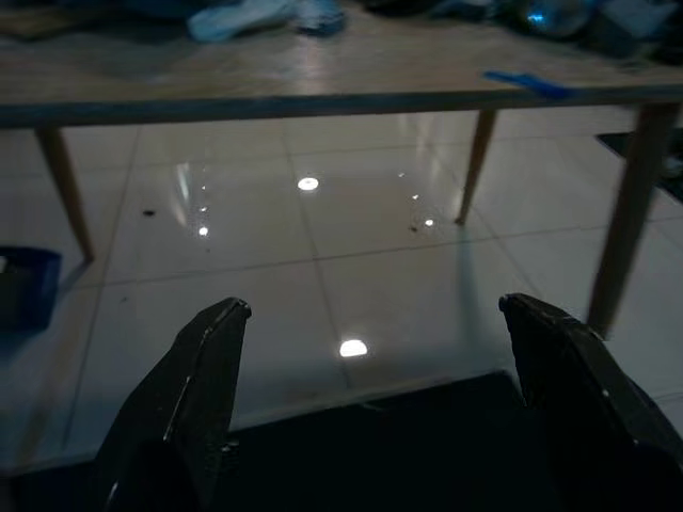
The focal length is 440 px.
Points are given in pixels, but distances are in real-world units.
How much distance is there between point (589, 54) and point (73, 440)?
104.0cm

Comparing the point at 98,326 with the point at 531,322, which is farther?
the point at 98,326

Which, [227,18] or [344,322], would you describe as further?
[344,322]

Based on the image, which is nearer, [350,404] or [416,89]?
[416,89]

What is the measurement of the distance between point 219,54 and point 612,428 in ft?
1.43

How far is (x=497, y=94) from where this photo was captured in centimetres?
38.4

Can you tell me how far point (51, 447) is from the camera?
2.731 feet

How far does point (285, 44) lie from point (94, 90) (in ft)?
0.61

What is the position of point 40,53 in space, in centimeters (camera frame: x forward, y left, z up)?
(39.4, 27.7, 17.9)

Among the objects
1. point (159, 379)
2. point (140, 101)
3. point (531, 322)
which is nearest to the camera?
point (159, 379)

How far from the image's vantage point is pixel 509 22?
497 mm

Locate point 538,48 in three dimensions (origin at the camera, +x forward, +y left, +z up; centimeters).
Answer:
(45.1, -19.6, 21.0)

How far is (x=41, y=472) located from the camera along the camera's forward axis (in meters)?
0.80

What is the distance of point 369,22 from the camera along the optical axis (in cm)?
50.0

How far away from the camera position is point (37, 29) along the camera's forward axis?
43.2 cm

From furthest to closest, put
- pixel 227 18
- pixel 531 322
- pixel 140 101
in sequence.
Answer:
pixel 227 18, pixel 140 101, pixel 531 322

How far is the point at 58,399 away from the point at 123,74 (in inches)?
31.95

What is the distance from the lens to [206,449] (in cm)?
7.7

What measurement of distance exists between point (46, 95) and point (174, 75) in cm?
9.7

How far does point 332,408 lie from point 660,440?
0.91 m

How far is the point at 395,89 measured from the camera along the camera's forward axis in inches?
14.66

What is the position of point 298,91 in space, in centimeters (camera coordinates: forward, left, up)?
(36.2, 4.1, 13.4)

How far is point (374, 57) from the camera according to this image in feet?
1.38
